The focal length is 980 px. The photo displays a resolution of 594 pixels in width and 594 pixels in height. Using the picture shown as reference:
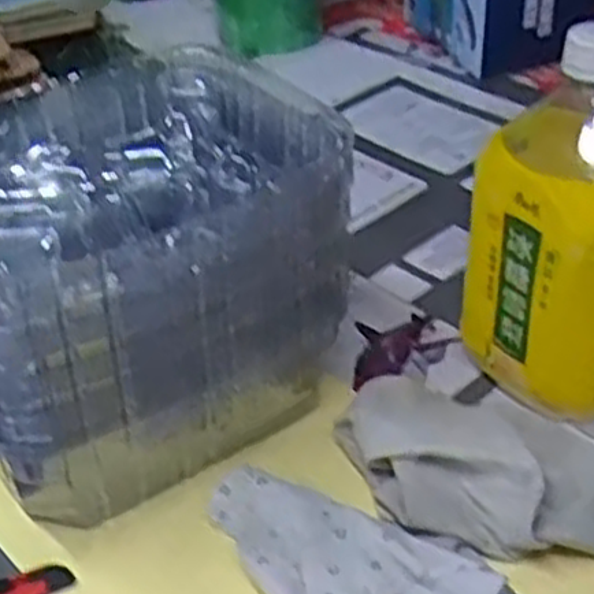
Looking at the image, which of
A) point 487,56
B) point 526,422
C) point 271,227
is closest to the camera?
point 271,227

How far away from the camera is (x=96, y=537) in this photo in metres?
0.48

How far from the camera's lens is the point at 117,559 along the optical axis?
470mm

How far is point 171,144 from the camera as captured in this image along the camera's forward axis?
0.53m

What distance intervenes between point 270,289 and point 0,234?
13.1 centimetres

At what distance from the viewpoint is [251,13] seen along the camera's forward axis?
3.100 ft

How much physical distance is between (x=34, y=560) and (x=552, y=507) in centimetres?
25.2

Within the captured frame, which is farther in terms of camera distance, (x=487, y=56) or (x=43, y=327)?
(x=487, y=56)

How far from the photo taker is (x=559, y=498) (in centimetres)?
47.6

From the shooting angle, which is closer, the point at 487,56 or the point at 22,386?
the point at 22,386

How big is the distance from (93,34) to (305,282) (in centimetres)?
60.4

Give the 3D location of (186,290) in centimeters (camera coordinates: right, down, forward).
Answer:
(-5.0, -0.3, 44.1)

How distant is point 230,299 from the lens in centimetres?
46.1

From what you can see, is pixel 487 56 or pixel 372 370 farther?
pixel 487 56

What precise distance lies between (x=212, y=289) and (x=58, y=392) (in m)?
0.08

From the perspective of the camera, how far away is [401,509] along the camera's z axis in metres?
0.48

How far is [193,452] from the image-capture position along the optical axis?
1.645ft

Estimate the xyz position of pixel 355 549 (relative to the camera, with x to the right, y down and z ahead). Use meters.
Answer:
(0.027, 0.117, 0.456)

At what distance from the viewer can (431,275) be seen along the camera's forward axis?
65.5cm

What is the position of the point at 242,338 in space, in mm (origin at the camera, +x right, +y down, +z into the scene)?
(-27, 21, 481)

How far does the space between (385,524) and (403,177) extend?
1.176 ft

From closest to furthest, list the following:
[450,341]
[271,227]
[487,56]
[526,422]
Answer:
[271,227]
[526,422]
[450,341]
[487,56]

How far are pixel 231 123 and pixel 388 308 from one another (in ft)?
0.53
